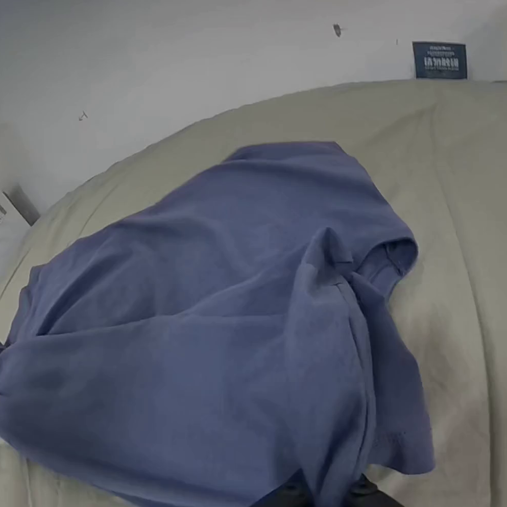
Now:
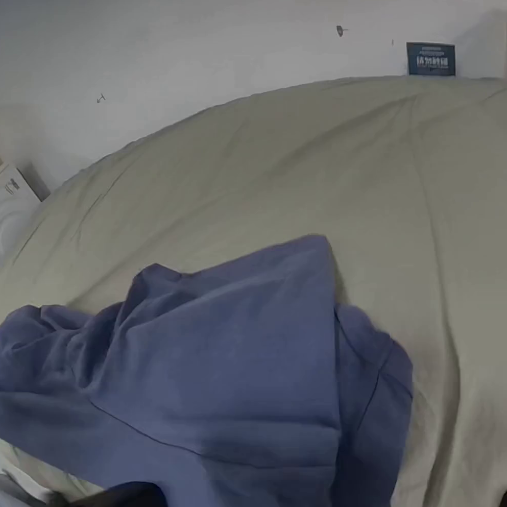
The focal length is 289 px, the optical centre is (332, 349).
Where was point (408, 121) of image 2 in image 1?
[430, 144]
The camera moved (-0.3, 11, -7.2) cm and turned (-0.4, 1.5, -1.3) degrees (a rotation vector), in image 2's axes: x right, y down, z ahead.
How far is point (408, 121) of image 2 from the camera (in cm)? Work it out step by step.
Same point in image 1: (430, 144)
Lens distortion: too large to triangulate
Depth by eye ~ 35.3 cm
